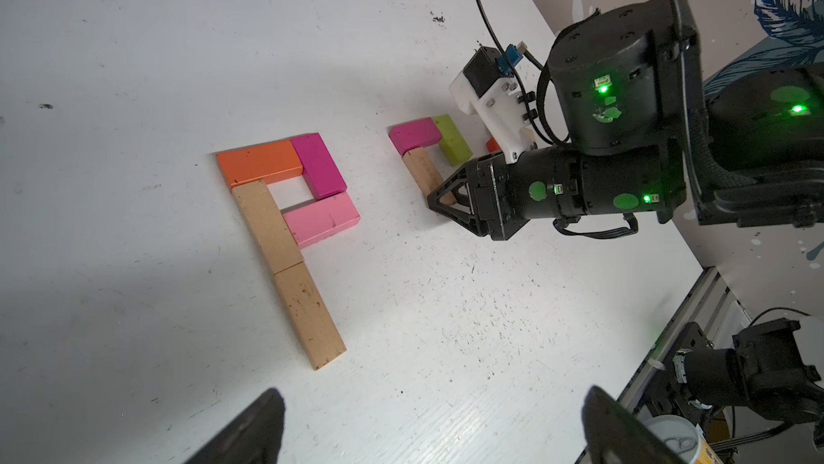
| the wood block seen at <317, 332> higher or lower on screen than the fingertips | higher |
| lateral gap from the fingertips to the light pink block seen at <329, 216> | 9.0cm left |
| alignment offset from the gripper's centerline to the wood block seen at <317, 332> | 8.7cm left, 8.3cm down |
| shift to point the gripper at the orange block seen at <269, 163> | 14.0cm left, 1.6cm up |
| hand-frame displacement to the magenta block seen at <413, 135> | 2.0cm left, 1.8cm up, 29.8cm forward |
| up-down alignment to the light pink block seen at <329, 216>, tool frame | 2.5cm down |
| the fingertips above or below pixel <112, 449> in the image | above |
